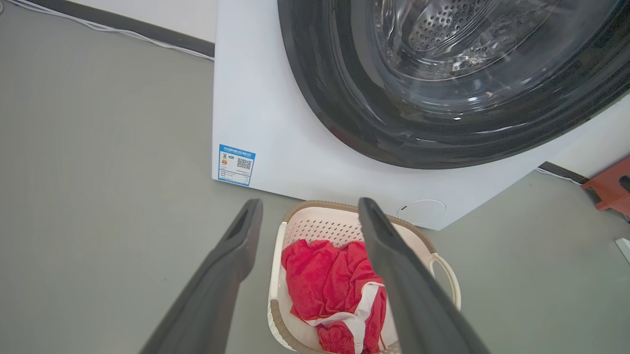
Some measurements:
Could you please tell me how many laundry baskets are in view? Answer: One basket
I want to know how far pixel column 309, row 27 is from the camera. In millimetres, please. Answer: About 324 mm
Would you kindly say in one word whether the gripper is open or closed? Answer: Open
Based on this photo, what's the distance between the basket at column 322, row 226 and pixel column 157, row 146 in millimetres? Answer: About 432 mm
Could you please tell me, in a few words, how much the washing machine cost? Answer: Can't tell from the photo
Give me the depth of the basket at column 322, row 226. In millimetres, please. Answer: About 502 mm
